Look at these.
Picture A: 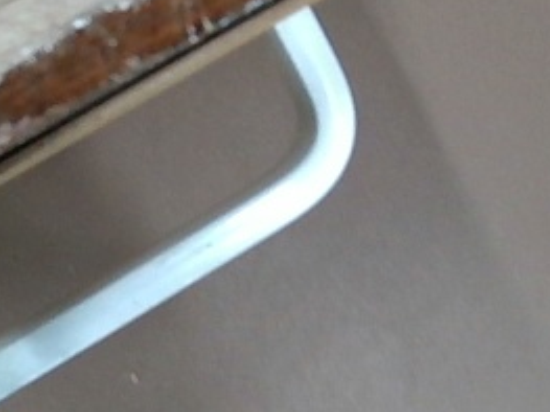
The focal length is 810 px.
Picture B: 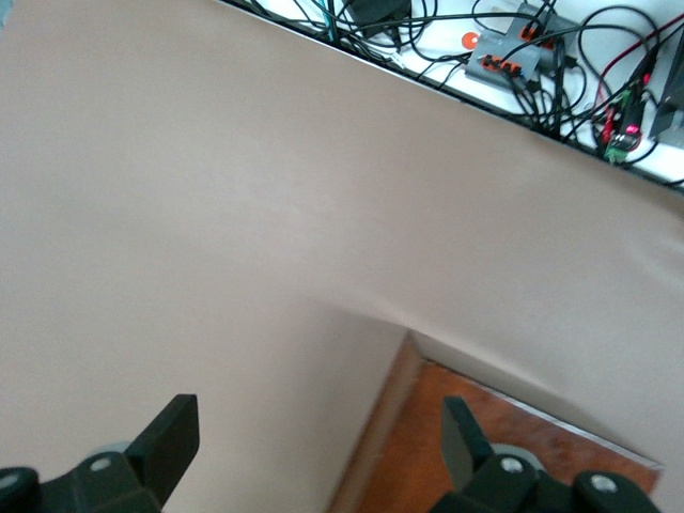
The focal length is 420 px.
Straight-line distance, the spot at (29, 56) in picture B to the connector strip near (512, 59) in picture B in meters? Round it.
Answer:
0.79 m
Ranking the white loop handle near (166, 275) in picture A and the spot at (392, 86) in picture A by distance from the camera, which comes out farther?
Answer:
The spot at (392, 86) in picture A
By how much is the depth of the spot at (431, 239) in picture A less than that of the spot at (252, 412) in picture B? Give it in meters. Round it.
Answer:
0.36 m
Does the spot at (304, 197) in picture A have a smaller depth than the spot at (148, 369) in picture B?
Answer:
Yes
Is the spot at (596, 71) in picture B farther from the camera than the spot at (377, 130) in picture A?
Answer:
Yes
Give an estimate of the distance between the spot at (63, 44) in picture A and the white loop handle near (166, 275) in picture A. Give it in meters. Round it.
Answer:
0.05 m
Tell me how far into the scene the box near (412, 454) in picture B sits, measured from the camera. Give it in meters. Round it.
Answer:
0.43 m
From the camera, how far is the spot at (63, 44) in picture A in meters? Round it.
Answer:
0.09 m
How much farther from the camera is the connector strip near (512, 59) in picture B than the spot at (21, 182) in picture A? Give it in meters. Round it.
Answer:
0.35 m
